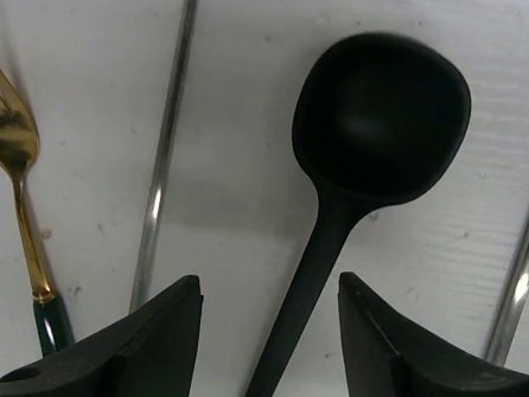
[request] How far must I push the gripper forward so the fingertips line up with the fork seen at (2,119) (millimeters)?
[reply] Approx. 54 millimeters.
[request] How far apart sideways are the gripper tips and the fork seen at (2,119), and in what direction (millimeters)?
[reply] 96 millimeters left.
